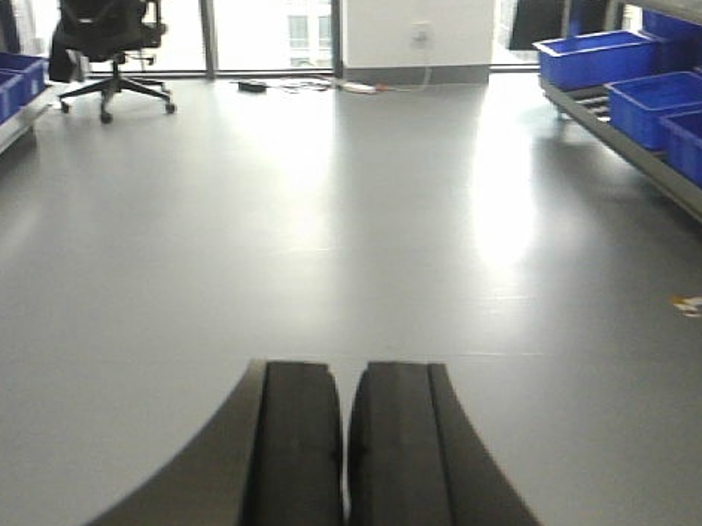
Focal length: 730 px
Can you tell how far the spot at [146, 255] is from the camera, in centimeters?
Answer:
240.0 cm from the camera.
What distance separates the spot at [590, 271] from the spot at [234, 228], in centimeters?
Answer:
approx 119.7 cm
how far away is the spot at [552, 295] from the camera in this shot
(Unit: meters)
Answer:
I'd estimate 2.141 m.
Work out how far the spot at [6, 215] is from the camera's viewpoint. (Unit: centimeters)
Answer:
Its depth is about 270.8 cm.
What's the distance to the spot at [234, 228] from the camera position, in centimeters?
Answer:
The depth is 260.2 cm.
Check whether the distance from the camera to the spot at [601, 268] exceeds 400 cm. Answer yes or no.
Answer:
no
